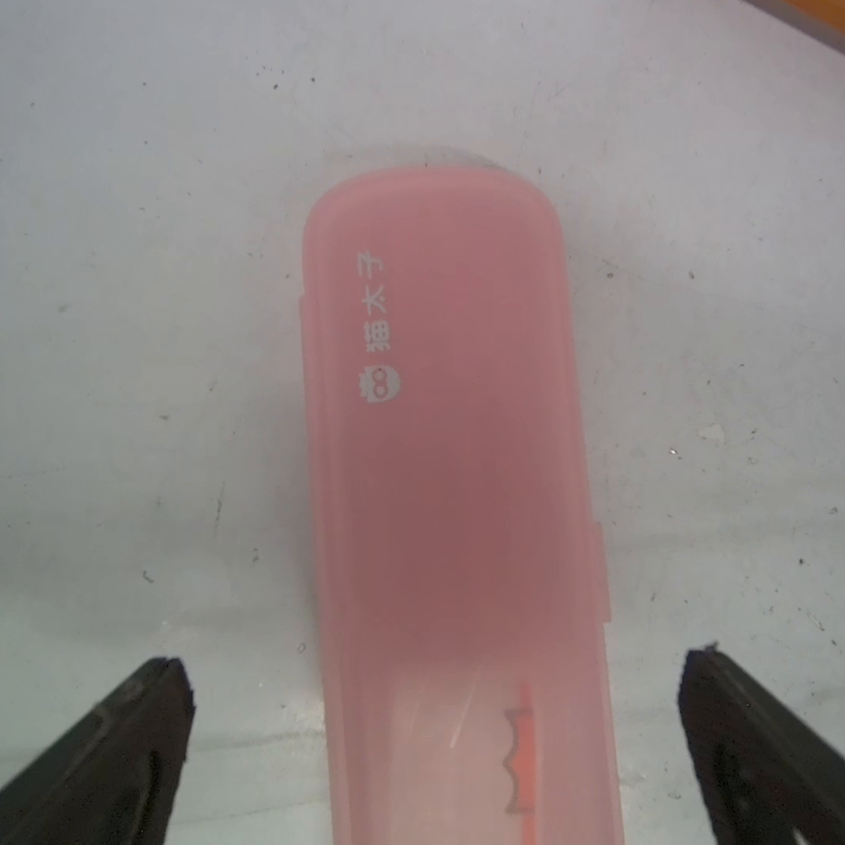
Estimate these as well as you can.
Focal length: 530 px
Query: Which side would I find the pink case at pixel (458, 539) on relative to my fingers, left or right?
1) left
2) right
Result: 2) right
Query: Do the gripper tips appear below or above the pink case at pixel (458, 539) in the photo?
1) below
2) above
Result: 1) below
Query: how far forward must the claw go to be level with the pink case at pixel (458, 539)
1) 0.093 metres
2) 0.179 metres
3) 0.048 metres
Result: 3) 0.048 metres
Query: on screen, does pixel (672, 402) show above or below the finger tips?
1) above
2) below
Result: 1) above
